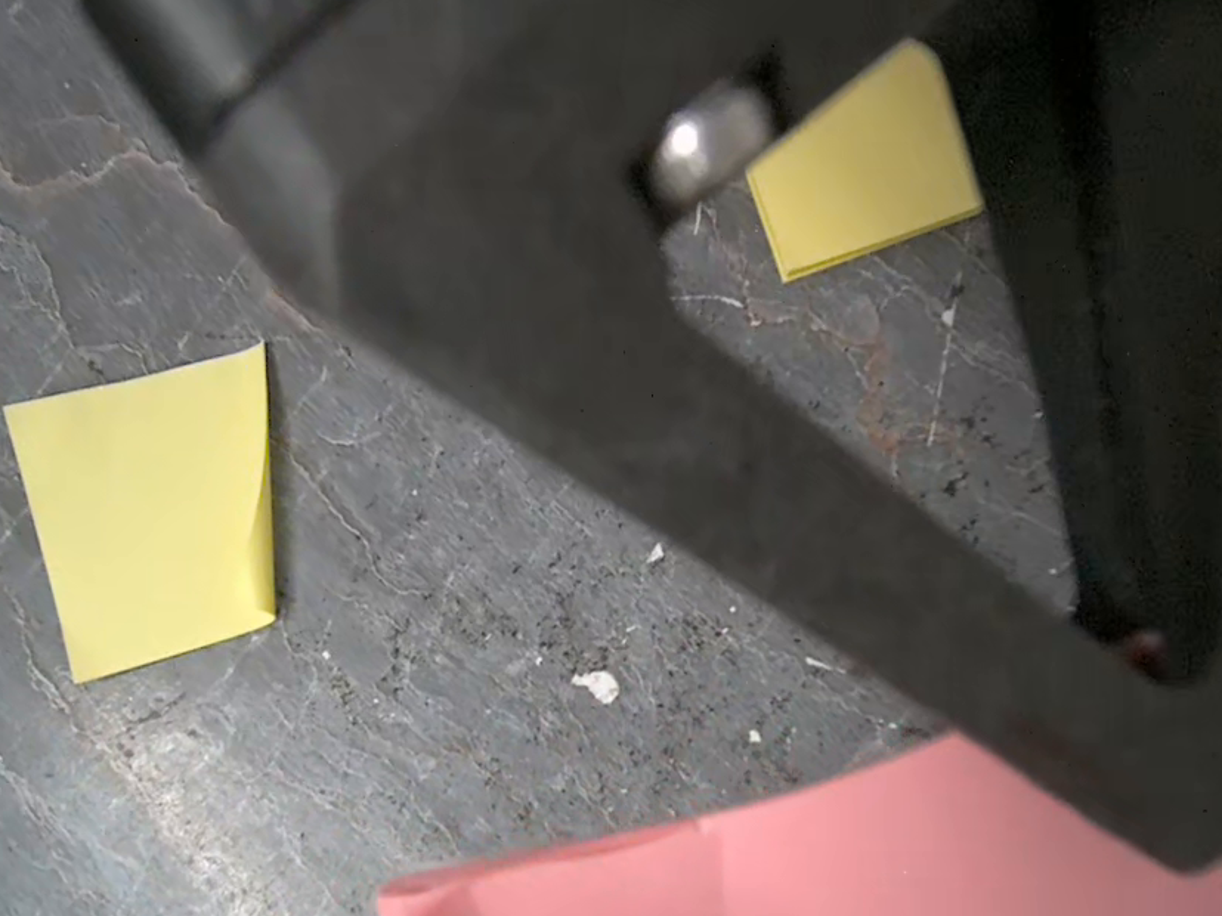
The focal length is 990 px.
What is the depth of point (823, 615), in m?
0.063
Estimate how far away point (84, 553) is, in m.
0.283
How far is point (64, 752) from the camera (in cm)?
28.4
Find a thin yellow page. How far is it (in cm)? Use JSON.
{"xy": [148, 460], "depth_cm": 28.5}
